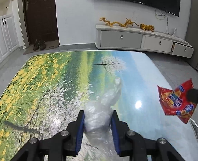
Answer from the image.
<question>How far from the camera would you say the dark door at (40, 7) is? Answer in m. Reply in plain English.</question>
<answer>The dark door at (40, 7) appears at a camera distance of 1.581 meters.</answer>
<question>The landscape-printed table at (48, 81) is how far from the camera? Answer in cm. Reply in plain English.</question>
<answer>The landscape-printed table at (48, 81) has a depth from the camera of 31.0 centimeters.</answer>
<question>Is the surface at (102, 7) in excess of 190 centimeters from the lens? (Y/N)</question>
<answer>N</answer>
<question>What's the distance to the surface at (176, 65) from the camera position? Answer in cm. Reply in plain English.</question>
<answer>The surface at (176, 65) appears at a camera distance of 143.0 centimeters.</answer>
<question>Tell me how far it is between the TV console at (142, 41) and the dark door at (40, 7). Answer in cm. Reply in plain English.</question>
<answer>The Euclidean distance from the TV console at (142, 41) to the dark door at (40, 7) measures 210.5 centimeters.</answer>
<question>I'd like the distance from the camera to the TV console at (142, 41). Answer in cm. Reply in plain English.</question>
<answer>The z-distance from the camera to the TV console at (142, 41) is 134.9 centimeters.</answer>
